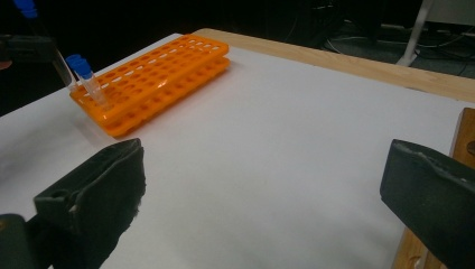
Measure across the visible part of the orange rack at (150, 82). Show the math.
Real size: about 23.8 cm
Opposite edges: (92, 117), (218, 42)
Size in pixels = sqrt((218 - 92)^2 + (117 - 42)^2) = 147 px
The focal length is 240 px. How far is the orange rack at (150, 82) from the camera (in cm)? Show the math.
Distance = focal length * real size / size in pixels = 240 * 23.8 / 147 = 38.9 cm
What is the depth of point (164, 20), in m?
1.263
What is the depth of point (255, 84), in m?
0.404
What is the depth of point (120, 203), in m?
0.071
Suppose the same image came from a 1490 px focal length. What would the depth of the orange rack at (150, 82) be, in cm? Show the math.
Distance = focal length * real size / size in pixels = 1490 * 23.8 / 147 = 241.2 cm
